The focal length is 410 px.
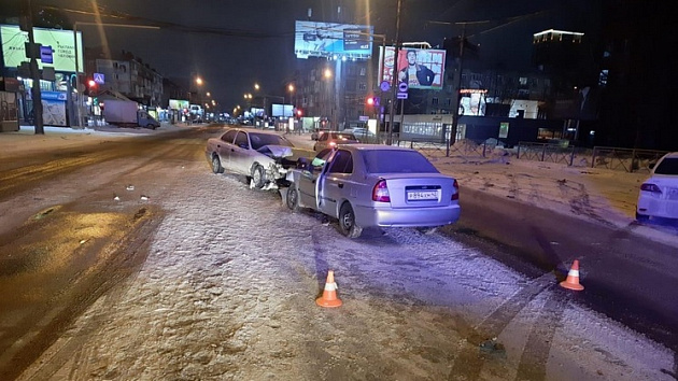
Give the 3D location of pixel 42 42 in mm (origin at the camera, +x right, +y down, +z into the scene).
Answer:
(-27372, -13661, 37562)

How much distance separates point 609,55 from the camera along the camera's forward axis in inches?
1533

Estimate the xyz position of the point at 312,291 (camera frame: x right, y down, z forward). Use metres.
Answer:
(-0.30, 1.14, 4.61)

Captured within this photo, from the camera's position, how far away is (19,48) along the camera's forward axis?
3803 cm

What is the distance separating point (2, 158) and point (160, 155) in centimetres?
583

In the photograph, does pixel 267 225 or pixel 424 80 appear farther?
pixel 424 80

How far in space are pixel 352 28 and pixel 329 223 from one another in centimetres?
4362

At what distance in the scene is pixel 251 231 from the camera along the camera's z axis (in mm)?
6898

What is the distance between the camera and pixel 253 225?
24.1ft

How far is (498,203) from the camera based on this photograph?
434 inches

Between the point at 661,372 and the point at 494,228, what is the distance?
4.92 m

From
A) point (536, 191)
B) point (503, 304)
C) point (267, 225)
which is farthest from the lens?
point (536, 191)

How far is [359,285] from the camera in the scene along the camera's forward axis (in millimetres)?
4840

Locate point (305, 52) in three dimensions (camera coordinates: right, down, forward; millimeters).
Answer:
(-4473, -18248, 53688)

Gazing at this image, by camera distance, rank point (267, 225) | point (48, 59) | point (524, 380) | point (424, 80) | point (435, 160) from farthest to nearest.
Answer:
point (424, 80) → point (48, 59) → point (435, 160) → point (267, 225) → point (524, 380)

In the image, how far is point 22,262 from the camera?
17.1 ft

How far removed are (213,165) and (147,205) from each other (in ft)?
18.1

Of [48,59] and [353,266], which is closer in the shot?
[353,266]

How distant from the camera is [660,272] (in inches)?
231

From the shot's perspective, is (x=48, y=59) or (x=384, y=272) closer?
(x=384, y=272)

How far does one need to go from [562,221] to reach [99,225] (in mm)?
9396

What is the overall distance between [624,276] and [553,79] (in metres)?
75.3

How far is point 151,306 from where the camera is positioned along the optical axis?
405 cm
